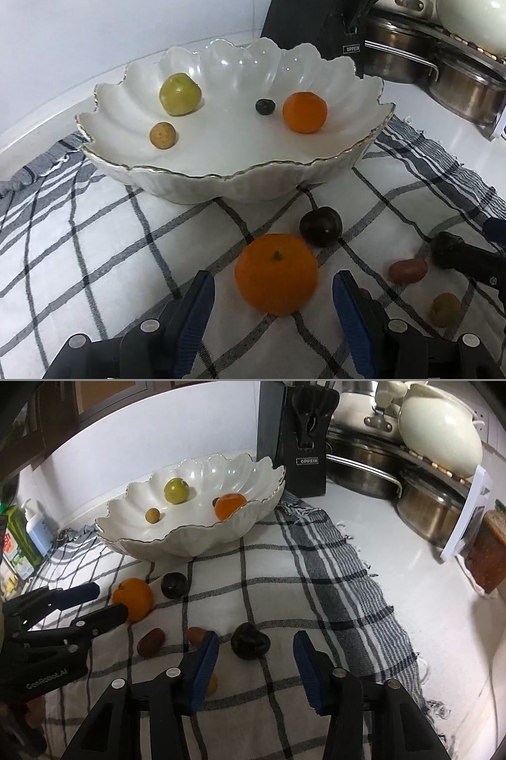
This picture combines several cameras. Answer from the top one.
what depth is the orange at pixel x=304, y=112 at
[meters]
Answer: Approx. 0.236 meters.
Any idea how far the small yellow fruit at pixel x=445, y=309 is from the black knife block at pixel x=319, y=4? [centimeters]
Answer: Approx. 34.2 centimeters.
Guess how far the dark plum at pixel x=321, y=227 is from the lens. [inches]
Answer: Approx. 6.6 inches.
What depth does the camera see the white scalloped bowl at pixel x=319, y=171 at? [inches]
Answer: Approx. 6.0 inches.
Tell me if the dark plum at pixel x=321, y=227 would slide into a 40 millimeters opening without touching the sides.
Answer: Yes.
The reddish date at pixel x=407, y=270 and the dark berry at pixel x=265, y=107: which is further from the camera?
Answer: The dark berry.
